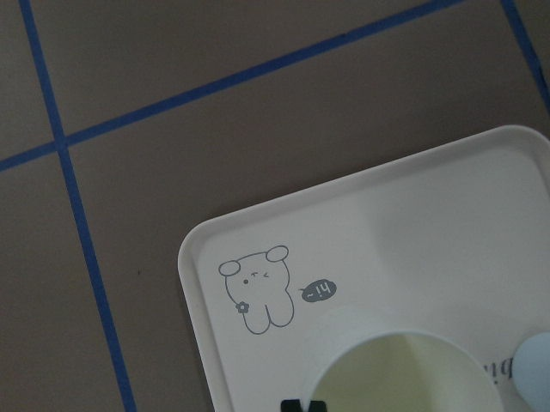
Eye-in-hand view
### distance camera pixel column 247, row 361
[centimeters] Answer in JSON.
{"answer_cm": 32.3}

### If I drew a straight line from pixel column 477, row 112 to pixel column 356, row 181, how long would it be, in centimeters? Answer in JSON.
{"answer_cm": 11.4}

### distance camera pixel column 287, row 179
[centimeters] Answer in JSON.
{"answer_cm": 33.7}

